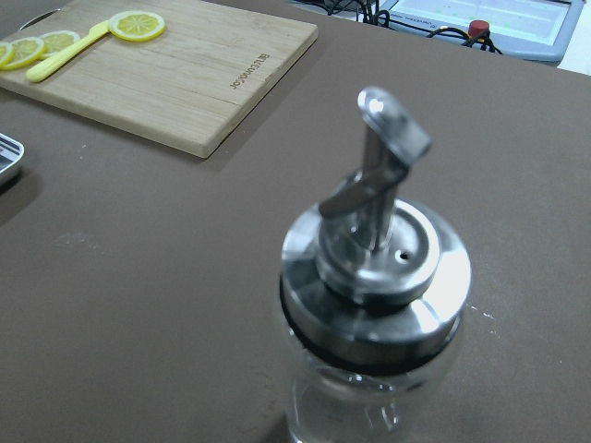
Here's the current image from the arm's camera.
Question: Does the camera see the bottle @ 374,278 from a shorter distance than the point at 534,218? Yes or no?
Answer: yes

Question: which is nearer, the point at 163,242 or the point at 337,74
Answer: the point at 163,242

Question: Distance from camera to the bent metal spout @ 391,125: does it exceed 170 millimeters? Yes or no?
Answer: no

Question: In this picture, how far from the camera is the point at 152,421?
Answer: around 244 millimeters

